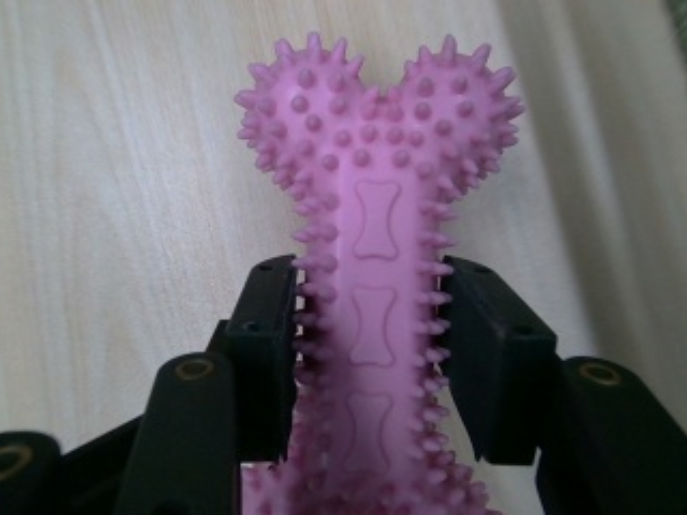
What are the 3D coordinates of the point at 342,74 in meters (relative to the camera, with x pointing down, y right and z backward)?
(-0.032, 0.000, -0.081)

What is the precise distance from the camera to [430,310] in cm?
8.0

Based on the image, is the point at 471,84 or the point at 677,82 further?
the point at 677,82

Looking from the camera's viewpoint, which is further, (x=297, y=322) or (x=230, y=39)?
(x=230, y=39)

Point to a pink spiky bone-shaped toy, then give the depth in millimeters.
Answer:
[374, 226], 78 millimeters

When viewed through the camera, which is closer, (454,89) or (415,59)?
(454,89)

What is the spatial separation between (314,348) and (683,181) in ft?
0.377

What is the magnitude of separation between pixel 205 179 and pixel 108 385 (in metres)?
0.066

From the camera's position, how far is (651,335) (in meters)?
0.128

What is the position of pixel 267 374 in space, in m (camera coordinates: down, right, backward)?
(0.018, -0.012, -0.070)

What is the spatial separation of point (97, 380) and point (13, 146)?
75 millimetres

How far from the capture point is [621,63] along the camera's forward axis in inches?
5.22

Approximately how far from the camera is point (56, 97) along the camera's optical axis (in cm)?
13.6

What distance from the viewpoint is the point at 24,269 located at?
0.436ft

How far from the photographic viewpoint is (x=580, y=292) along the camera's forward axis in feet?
0.424

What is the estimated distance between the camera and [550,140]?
0.433ft

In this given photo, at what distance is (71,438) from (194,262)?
62mm

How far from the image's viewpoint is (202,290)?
132 mm
